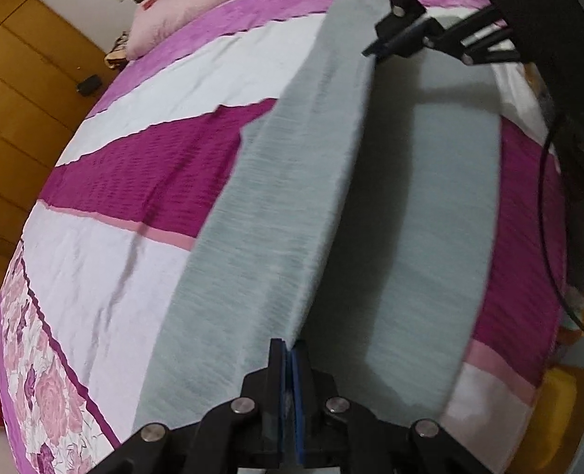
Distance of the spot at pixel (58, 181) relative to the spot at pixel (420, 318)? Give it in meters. 1.110 meters.
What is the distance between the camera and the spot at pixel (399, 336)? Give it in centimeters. 13.8 centimeters.
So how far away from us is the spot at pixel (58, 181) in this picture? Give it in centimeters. 75.7 centimeters.
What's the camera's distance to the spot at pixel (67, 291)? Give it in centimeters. 33.8 centimeters.
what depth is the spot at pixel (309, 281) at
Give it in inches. 5.3 inches.
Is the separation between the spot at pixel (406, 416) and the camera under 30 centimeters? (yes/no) Yes.
